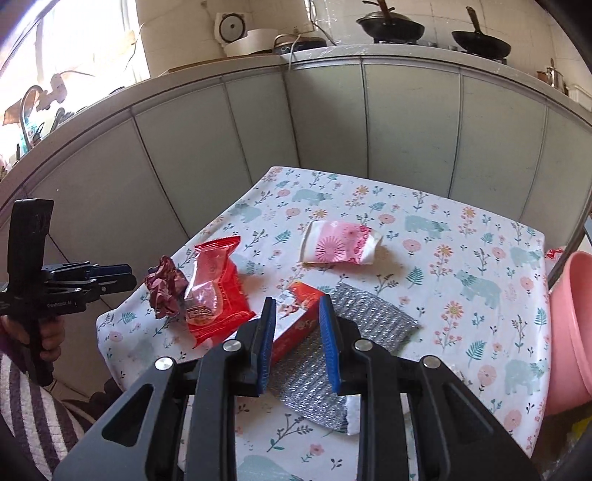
(1) Which direction, left or right, should a viewer glance to move from the pink-white wrapper seen at 340,248 over to the crumpled dark red foil wrapper seen at 167,292 in this picture?
Solution: left
(2) Would turning the camera left reduce the error in centring the crumpled dark red foil wrapper seen at 167,292?
Solution: yes
